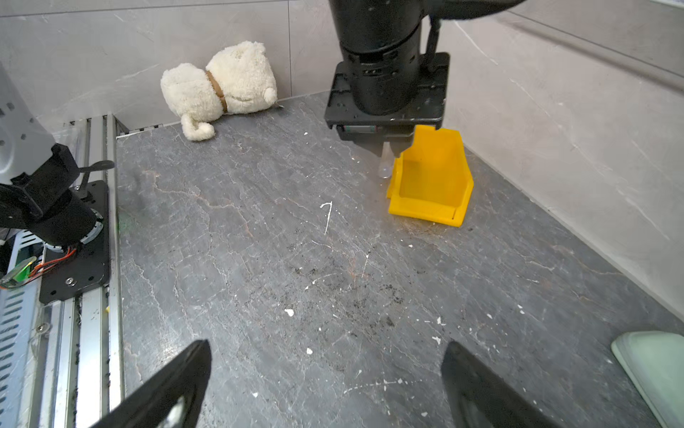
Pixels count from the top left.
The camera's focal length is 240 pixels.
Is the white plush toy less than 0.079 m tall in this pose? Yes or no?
No.
